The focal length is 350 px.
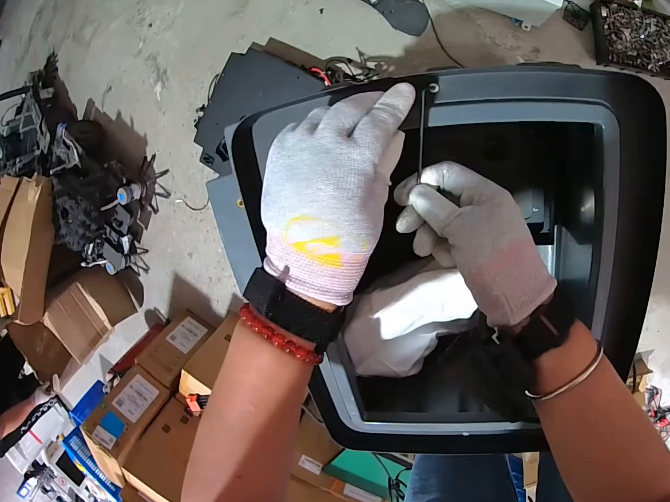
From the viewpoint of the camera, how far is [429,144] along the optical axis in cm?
44.8

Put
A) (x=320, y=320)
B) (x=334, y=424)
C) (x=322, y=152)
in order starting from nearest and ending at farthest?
(x=322, y=152) < (x=320, y=320) < (x=334, y=424)

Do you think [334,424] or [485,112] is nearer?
[485,112]

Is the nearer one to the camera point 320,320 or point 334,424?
point 320,320

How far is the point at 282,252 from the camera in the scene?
0.206m

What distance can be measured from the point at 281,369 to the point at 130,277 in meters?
1.388

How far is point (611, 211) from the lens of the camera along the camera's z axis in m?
0.210

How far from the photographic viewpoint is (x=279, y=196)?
0.197m

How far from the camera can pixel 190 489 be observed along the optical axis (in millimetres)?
196

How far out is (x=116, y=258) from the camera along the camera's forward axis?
1146 mm

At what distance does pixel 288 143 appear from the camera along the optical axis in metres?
0.200

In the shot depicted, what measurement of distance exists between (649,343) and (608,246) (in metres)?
0.938

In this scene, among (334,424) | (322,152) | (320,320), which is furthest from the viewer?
(334,424)

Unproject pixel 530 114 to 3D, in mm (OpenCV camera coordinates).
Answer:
(131, -104, 210)

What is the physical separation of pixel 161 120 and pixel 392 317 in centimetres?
103.6

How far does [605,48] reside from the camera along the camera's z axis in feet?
1.630

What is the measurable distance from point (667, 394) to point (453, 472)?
1092 millimetres

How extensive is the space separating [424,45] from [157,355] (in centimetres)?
117.3

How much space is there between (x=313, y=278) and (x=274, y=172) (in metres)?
0.067

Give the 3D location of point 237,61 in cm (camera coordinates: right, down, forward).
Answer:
(-27.0, -48.6, 78.3)

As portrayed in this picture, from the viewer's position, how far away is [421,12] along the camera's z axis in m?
0.668

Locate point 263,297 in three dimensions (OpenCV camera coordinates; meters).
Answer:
(-0.042, 0.026, 0.202)
